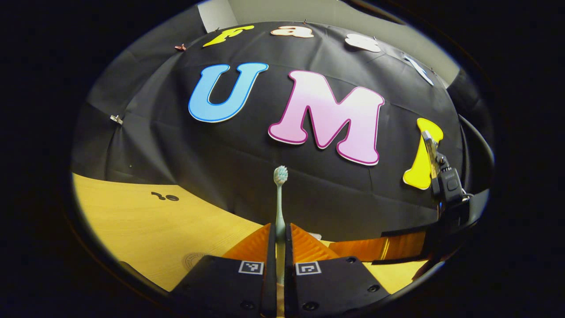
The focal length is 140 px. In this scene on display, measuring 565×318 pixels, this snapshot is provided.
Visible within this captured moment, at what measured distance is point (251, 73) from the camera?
42.3 centimetres

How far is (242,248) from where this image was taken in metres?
0.09

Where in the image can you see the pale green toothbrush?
[279, 201]

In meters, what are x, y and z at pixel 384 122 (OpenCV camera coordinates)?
(0.346, -0.155, 0.374)

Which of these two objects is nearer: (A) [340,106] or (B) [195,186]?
(A) [340,106]

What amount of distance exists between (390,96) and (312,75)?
0.32 meters

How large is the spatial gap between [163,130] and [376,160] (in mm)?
895

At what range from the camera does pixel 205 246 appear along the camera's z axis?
236 millimetres

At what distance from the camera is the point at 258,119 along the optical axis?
429 mm

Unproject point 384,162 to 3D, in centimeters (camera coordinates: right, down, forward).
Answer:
(33.3, -0.1, 37.6)

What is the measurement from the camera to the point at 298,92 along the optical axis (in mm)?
406

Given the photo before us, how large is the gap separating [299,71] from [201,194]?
67.5 centimetres

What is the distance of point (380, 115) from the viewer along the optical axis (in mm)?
375

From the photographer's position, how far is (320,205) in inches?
16.58

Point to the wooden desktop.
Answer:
(146, 230)

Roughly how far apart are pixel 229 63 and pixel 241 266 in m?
0.71

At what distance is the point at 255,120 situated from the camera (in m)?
0.43

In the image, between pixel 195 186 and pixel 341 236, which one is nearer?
pixel 341 236

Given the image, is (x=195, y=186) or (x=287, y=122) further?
(x=195, y=186)
